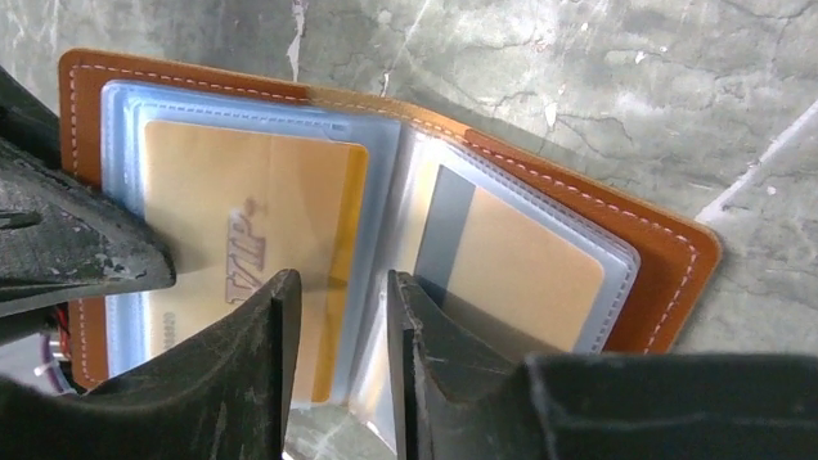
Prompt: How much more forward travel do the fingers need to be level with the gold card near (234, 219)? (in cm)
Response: approx. 0.9 cm

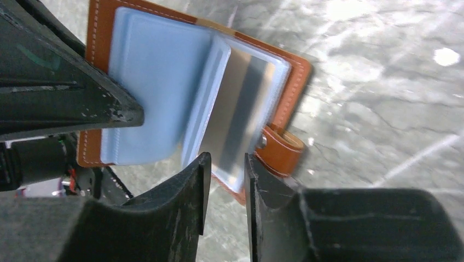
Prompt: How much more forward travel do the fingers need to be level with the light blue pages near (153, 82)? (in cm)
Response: approx. 2.7 cm

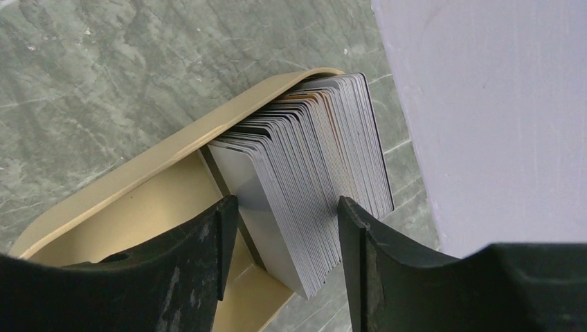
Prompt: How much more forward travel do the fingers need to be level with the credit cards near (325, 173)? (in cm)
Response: approx. 0.5 cm

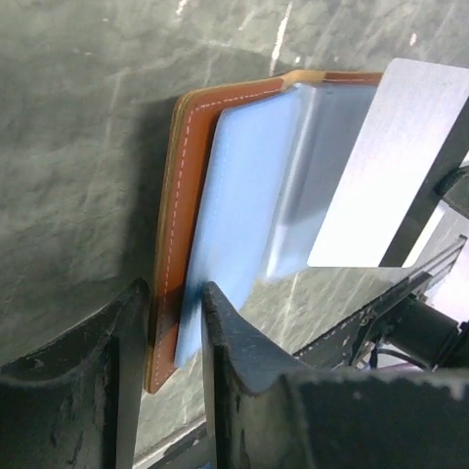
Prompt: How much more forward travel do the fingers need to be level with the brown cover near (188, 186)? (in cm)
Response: approx. 0.8 cm

